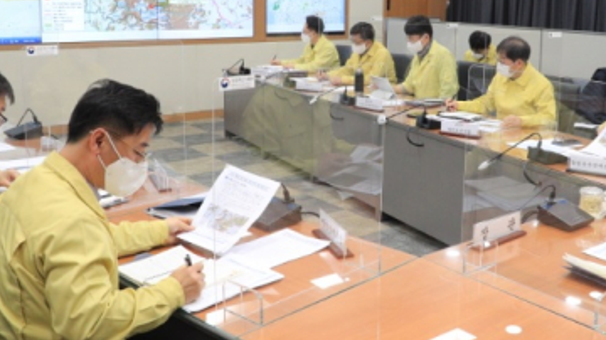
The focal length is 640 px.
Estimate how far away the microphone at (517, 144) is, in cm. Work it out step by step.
Opposite edges: (477, 168), (540, 134)
True size across the line of sight ≈ 27.5 cm
Apparent size = √((540 - 477)² + (168 - 134)²) = 72 px
Distance = focal length · true size / apparent size = 640 · 27.5 / 72 = 244.4 cm
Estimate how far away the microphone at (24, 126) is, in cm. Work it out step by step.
Opposite edges: (34, 111), (8, 138)
True size across the line of sight ≈ 18.1 cm
Apparent size = √((34 - 8)² + (138 - 111)²) = 37 px
Distance = focal length · true size / apparent size = 640 · 18.1 / 37 = 313.1 cm
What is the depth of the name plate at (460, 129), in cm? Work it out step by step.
Opposite edges: (440, 125), (480, 131)
True size across the line of sight ≈ 22.7 cm
Apparent size = √((480 - 440)² + (131 - 125)²) = 40 px
Distance = focal length · true size / apparent size = 640 · 22.7 / 40 = 363.2 cm
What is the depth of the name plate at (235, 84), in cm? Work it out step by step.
Opposite edges: (218, 84), (256, 80)
True size across the line of sight ≈ 18.8 cm
Apparent size = √((256 - 218)² + (84 - 80)²) = 38 px
Distance = focal length · true size / apparent size = 640 · 18.8 / 38 = 316.6 cm
